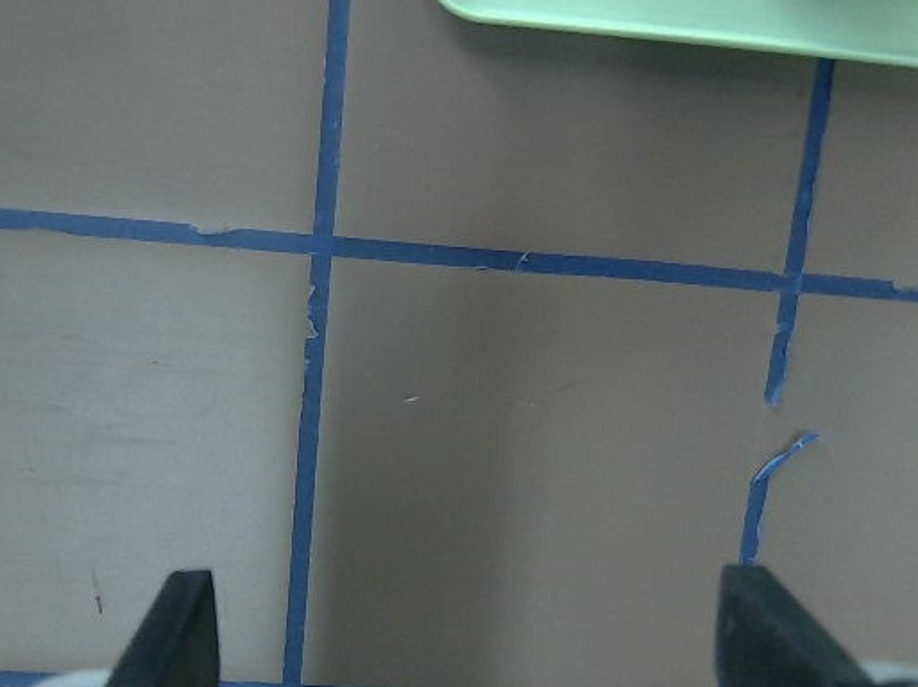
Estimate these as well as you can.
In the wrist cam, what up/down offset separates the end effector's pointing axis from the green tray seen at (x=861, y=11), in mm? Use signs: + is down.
-167

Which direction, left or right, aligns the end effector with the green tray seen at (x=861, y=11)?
right

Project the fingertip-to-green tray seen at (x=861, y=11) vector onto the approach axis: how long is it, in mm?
291

